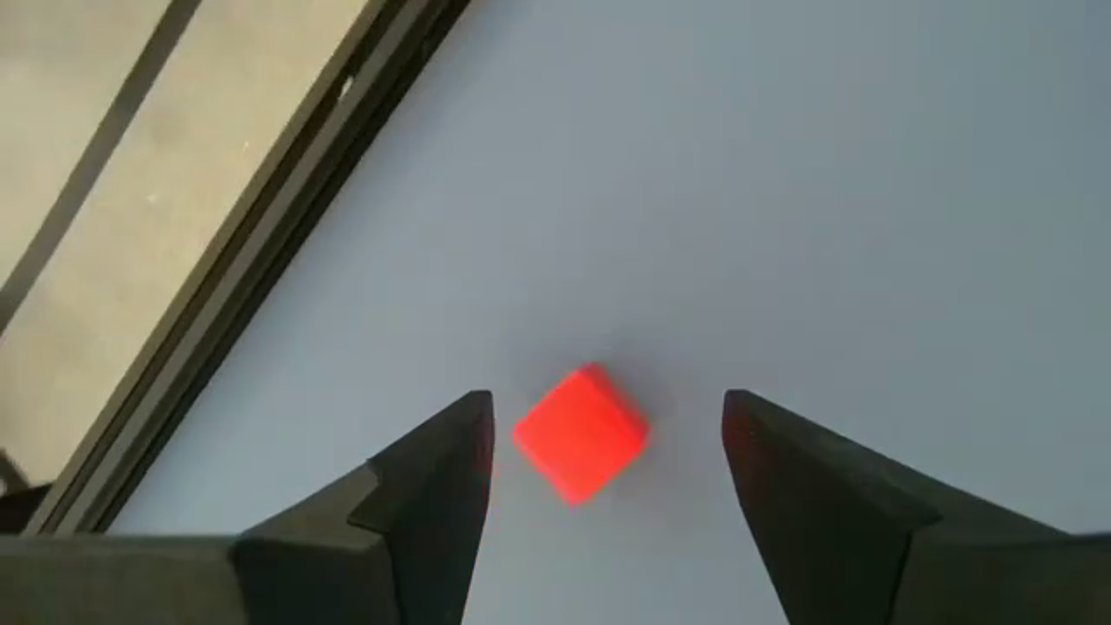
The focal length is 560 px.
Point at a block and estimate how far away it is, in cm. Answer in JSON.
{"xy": [580, 434], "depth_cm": 17.3}
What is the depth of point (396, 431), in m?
0.214
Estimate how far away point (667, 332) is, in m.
0.191
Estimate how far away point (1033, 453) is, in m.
0.168
